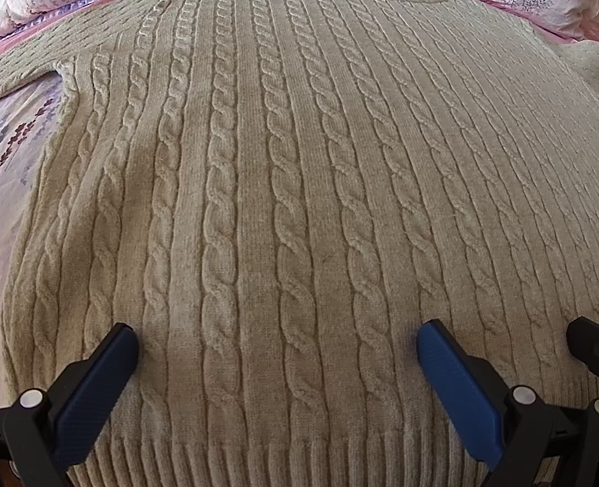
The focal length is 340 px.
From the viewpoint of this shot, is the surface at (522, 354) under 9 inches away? Yes
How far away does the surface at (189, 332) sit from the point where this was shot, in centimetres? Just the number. 10.3
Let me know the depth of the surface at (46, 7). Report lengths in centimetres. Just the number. 23.1
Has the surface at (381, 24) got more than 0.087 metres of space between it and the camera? Yes
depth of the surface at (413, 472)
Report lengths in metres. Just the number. 0.086
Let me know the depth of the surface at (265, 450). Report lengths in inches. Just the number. 3.5
